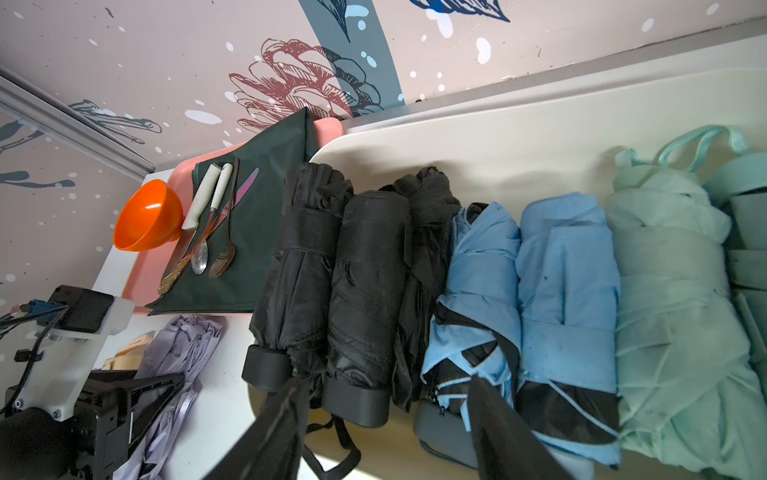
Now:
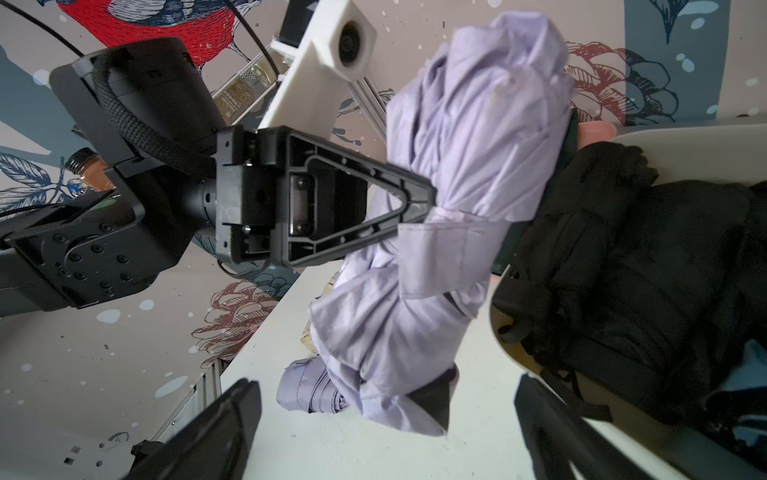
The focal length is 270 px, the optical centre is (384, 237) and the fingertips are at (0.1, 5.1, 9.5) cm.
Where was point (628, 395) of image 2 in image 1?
[366, 424]
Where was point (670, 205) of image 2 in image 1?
[358, 221]
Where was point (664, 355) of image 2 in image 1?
[381, 368]
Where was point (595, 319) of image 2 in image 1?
[331, 356]
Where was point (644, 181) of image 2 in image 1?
[339, 197]
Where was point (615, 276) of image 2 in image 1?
[335, 306]
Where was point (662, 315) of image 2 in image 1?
[370, 332]
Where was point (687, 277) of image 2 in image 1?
[378, 289]
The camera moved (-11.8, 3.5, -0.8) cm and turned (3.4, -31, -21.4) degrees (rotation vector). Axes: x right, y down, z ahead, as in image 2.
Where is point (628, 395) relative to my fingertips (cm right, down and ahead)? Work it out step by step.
Match in image 1: (366, 424)
Lens distortion: small
Corrected for the turn = (366, 424) rotated by (-3.4, 31, 21.4) degrees = (439, 464)
Parallax in x = 439 - 628 = -189 px
Pixels from centre = 439 - 384 = 55 px
Depth = (focal length * move right - pixels from centre * move ahead) / parallax = (270 * (-11.8) - 55 * (-0.8)) / (-189) = (-3186 - (-44)) / (-189) = -3142 / (-189) = 16.6 cm
Right of the camera ≈ 15.0 cm
Down from the camera ≈ 9.1 cm
From the fingertips = (right, down, depth) - fingertips = (15.0, 9.1, 16.6) - (0.1, 5.1, 9.5) = (14.9, 4.0, 7.1) cm
Is that point where the fingertips would close? no
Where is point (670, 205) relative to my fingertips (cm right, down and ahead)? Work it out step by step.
Match in image 1: (358, 221)
Lens distortion: small
Corrected for the turn = (358, 221) rotated by (-3.4, 31, 21.4) degrees = (515, 257)
Parallax in x = 515 - 670 = -155 px
Pixels from centre = 515 - 384 = 131 px
Depth = (focal length * move right - pixels from centre * move ahead) / parallax = (270 * (-11.8) - 131 * (-0.8)) / (-155) = (-3186 - (-104.8)) / (-155) = -3081.2 / (-155) = 19.9 cm
Right of the camera ≈ 21.2 cm
Down from the camera ≈ -2.2 cm
From the fingertips = (right, down, depth) - fingertips = (21.2, -2.2, 19.9) - (0.1, 5.1, 9.5) = (21.1, -7.3, 10.4) cm
Is that point where the fingertips would close? no
